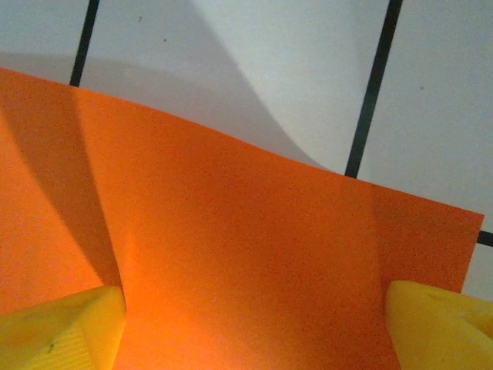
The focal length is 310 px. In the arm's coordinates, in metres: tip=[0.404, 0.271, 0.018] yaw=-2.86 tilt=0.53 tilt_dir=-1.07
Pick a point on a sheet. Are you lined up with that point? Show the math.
Sheet: pixel (246, 247)
Where the gripper would land: (254, 296)
Gap right in the image ≈ -0.003 m
Gap up in the image ≈ 0.016 m
Image right, in the arm's axes = (cos(yaw), sin(yaw)) = (cos(-2.86), sin(-2.86)) = (-0.961, -0.278)
Image up, in the arm's axes = (-sin(yaw), cos(yaw)) = (0.278, -0.961)
Move = gap right * image right + gap up * image up = -0.003 * (-0.961, -0.278) + 0.016 * (0.278, -0.961) = (0.007, -0.015) m
New position = tip + move = (0.404, 0.271) + (0.007, -0.015) = (0.411, 0.256) m
Length of the move = sqrt(0.007^2 + (-0.015)^2) = 0.017 m
Lined up (within 0.02 m)? 0.017 < 0.02, so yes
